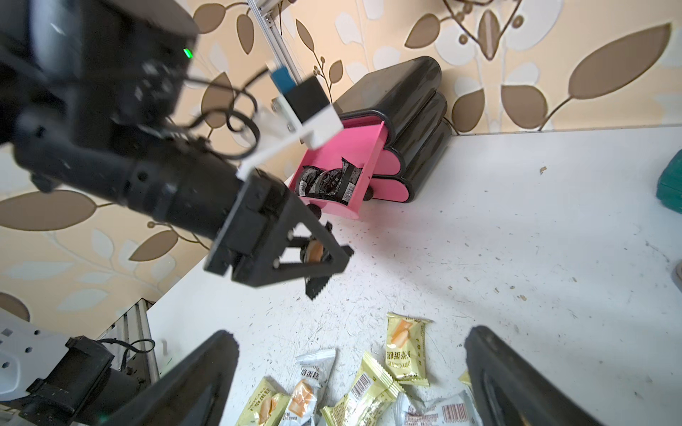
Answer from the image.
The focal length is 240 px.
is the white packet at column 316, row 362 left of your jaws? True or false?
Answer: True
The yellow packet at column 406, row 357 to the right of fingertips? True or false?
Answer: True
Approaching the white packet at column 316, row 362: gripper down or up in the image?
Answer: Down
